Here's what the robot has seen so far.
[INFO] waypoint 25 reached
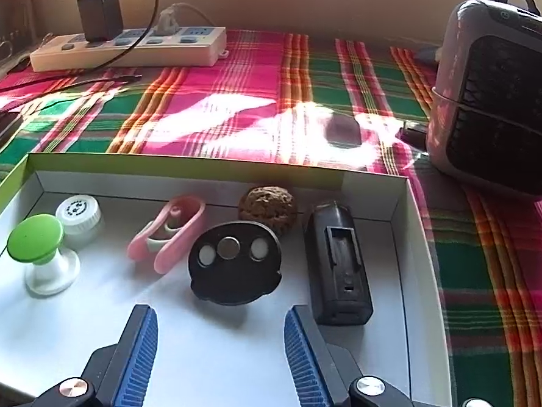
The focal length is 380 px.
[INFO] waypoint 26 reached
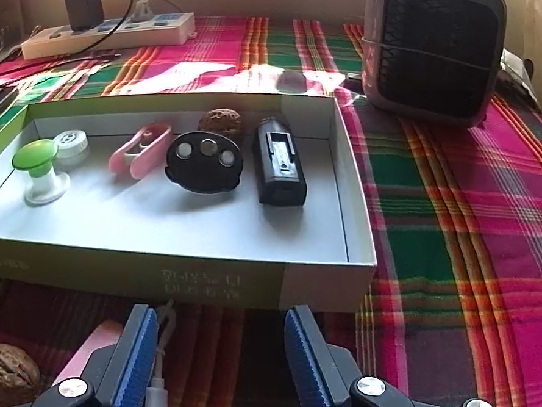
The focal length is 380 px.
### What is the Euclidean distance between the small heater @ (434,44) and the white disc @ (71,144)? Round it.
about 0.28 m

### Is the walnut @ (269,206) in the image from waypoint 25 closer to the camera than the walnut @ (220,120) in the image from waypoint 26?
yes

